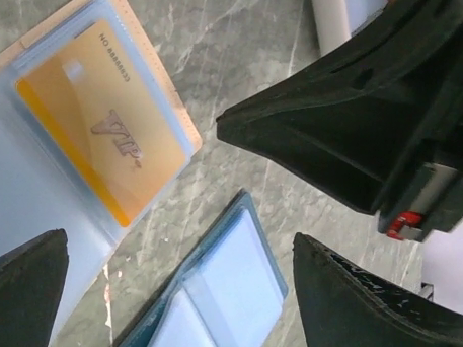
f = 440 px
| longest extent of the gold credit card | 8.3 cm |
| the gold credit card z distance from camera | 19.5 cm |
